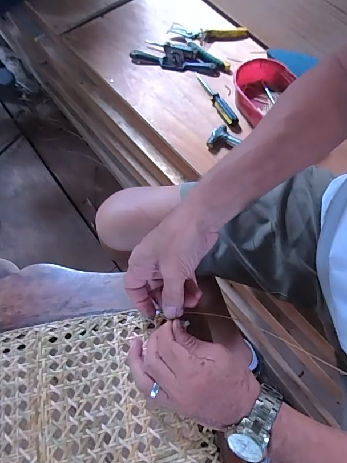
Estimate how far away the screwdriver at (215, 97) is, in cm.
68.8
